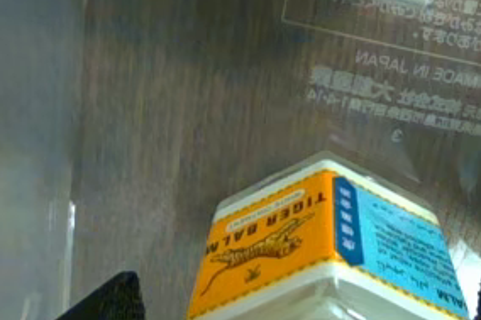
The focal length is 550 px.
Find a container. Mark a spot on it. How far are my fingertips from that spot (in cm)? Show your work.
Where the fingertips would meet: at (311, 299), depth ≈ 9.5 cm
Container: at (327, 261), depth ≈ 7.3 cm
Ahead = object depth - fingertip depth = 7.3 - 9.5 = -2.2 cm
Right of the fingertips ≈ 0.2 cm
Down from the fingertips ≈ -1.3 cm
Straight-line distance = √(ahead² + right² + down²) = √((-2.2)² + 0.2² + (-1.3)²) = 2.6 cm
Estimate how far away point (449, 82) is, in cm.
9.7
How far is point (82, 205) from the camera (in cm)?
10.8
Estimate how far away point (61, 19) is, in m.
0.094
